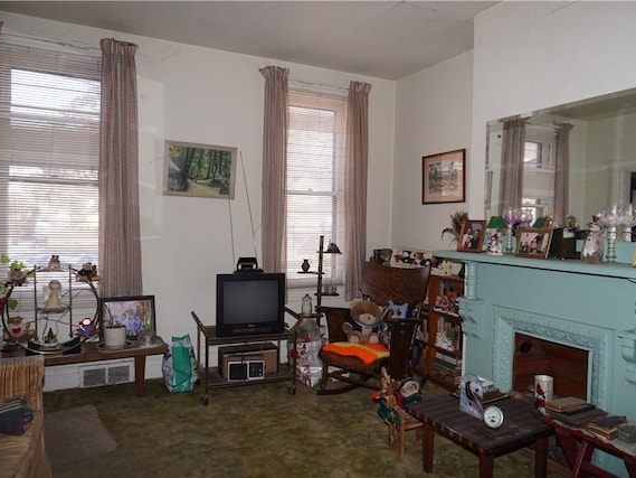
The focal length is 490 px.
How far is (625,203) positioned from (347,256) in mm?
2718

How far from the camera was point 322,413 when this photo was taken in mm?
3514

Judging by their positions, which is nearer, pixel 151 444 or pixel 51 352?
pixel 151 444

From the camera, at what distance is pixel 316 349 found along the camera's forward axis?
431 cm

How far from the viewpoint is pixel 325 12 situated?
355cm

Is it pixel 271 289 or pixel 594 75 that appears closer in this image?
pixel 594 75

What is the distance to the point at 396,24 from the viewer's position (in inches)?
147

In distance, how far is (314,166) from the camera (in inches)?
192

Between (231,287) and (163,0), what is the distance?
2.11 meters

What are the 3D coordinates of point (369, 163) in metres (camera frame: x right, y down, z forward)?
(0.54, -0.78, 5.12)

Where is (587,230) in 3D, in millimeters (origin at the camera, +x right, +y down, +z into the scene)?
(1518, -50, 2748)

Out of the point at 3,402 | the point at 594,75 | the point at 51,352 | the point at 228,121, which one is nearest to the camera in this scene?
the point at 3,402

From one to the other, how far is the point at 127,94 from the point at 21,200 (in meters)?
1.15

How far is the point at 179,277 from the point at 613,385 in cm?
331

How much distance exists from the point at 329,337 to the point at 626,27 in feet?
9.79

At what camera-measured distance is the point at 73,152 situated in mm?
3931

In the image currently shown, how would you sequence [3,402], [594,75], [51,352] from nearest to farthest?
1. [3,402]
2. [594,75]
3. [51,352]

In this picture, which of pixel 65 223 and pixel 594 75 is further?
pixel 65 223

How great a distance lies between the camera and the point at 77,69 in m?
3.93

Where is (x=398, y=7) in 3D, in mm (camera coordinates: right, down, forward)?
(564, -1619, 3447)

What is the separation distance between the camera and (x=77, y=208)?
13.1 ft

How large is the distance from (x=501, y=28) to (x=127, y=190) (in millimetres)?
3009

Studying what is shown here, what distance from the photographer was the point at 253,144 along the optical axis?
456 cm
